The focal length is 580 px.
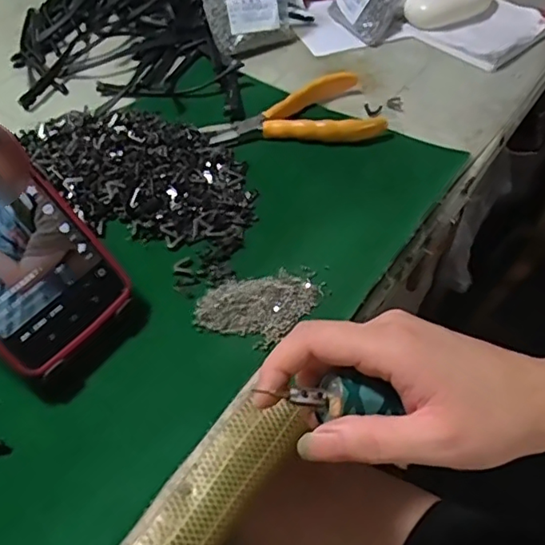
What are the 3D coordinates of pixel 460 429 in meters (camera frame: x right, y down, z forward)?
(0.079, 0.066, 0.242)

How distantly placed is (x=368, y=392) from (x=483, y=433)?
52 mm

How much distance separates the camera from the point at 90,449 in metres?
0.300

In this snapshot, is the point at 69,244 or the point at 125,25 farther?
the point at 125,25

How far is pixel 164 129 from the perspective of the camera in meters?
0.440

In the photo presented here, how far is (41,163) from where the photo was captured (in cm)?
42.3

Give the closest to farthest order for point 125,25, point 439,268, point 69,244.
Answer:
point 69,244 → point 125,25 → point 439,268

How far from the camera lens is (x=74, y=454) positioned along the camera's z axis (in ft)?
0.981

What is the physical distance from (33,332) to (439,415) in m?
0.211

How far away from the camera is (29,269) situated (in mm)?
314

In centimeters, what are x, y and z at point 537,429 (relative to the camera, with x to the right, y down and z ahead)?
(11.6, 6.8, 25.2)

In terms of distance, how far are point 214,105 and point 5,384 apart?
0.291 meters

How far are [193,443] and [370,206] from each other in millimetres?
202

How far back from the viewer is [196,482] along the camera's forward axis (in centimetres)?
28.6

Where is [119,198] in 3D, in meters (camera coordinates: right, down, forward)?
(-0.107, -0.052, 0.405)

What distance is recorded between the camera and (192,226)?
0.398m

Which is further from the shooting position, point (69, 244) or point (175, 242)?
point (175, 242)

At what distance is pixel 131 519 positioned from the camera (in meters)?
0.277

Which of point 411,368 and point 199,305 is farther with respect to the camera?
point 199,305

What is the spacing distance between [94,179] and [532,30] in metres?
0.445

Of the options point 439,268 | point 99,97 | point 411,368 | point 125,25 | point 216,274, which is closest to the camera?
point 411,368

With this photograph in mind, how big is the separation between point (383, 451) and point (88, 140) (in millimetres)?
318

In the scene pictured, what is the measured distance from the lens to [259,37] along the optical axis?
55.4cm
